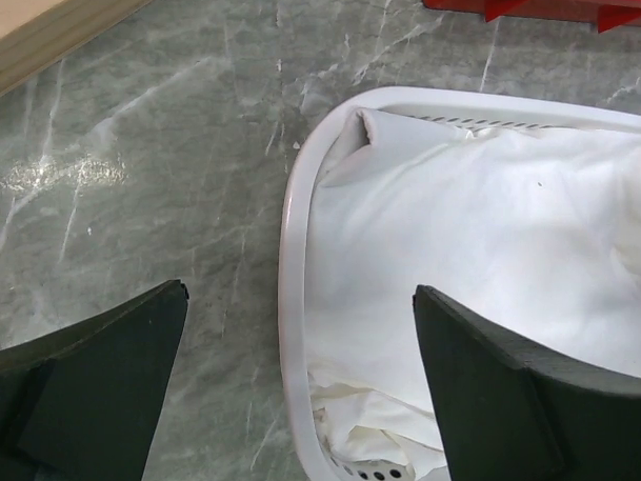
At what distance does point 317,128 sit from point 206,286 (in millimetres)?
130

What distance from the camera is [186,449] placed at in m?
0.267

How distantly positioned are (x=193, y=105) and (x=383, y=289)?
0.548ft

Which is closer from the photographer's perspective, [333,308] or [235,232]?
[333,308]

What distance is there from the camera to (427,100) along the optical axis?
8.93 inches

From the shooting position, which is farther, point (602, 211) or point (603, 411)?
point (602, 211)

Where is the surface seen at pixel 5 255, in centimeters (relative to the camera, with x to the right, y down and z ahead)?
(-17.5, 0.8, 22.5)

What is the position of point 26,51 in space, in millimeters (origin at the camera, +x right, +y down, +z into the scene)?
(-146, -94, 202)

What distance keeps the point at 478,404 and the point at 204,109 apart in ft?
0.779

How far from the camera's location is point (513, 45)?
1.204 ft

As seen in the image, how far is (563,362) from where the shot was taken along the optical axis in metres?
0.082

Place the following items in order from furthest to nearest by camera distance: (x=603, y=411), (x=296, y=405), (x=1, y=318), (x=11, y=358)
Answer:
(x=1, y=318)
(x=296, y=405)
(x=11, y=358)
(x=603, y=411)

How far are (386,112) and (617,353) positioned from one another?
0.892 feet

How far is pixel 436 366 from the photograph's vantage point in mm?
125

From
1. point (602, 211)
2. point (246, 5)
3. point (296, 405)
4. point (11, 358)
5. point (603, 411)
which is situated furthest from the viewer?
point (602, 211)

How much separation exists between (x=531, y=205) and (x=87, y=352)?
286 mm

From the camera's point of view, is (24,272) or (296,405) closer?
(296,405)

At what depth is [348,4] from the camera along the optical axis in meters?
0.302

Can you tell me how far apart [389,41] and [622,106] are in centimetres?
28.7

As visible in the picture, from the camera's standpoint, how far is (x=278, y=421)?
0.957ft

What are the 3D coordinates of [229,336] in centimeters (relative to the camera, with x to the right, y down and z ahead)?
(-6.1, 6.4, 27.6)

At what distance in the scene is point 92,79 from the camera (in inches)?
9.38

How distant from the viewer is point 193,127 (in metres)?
0.262
